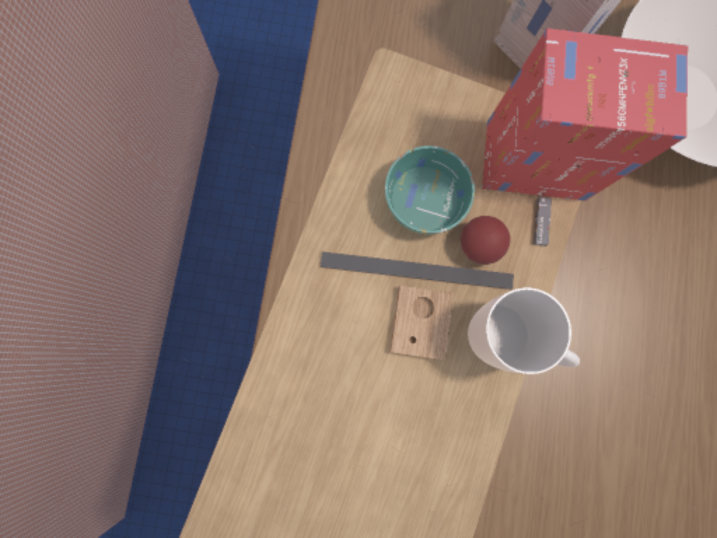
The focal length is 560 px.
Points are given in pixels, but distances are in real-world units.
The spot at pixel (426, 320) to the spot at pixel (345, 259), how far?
5 inches
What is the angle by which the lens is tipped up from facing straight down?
9 deg
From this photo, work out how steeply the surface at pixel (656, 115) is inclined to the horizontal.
0 deg
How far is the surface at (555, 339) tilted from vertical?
1 deg
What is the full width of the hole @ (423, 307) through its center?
1 inch
